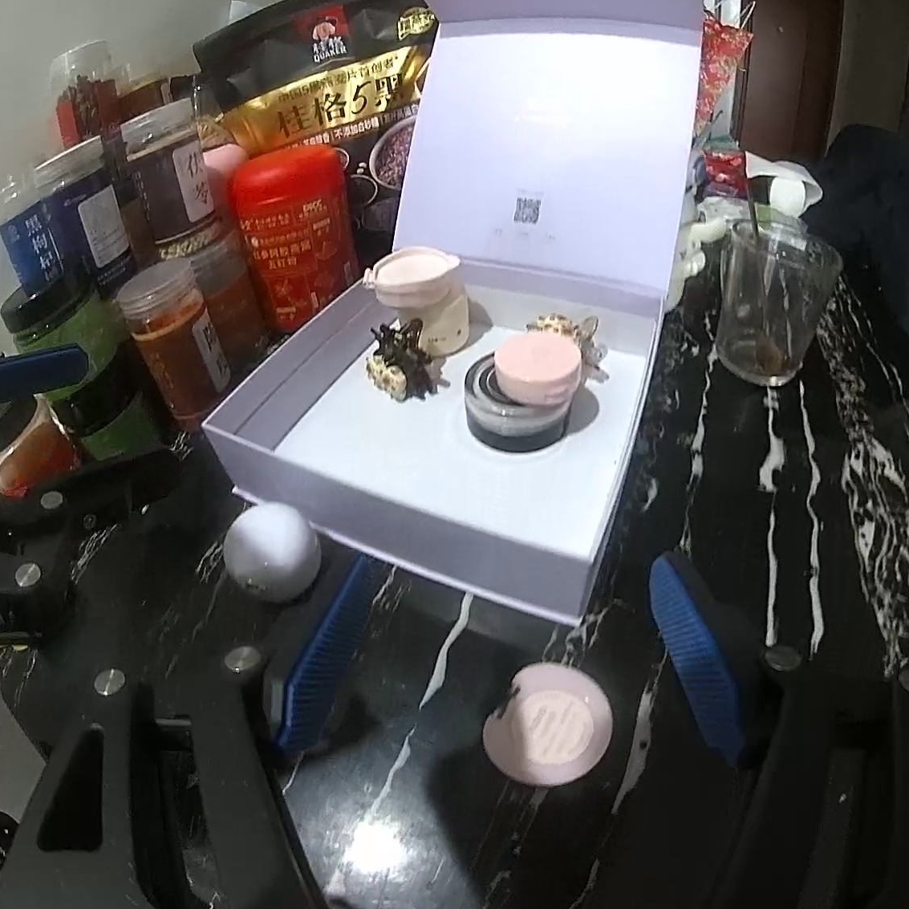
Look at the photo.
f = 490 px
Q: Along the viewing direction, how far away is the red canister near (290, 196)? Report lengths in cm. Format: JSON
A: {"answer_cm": 32.0}
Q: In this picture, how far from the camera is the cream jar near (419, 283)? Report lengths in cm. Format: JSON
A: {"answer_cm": 31.3}
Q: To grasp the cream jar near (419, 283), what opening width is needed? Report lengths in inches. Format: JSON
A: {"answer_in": 2.1}
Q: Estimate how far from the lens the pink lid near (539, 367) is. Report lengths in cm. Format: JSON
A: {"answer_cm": 27.5}
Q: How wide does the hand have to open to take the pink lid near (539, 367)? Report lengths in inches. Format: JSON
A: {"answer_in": 1.9}
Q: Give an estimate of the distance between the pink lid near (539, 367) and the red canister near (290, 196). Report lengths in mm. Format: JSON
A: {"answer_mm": 239}
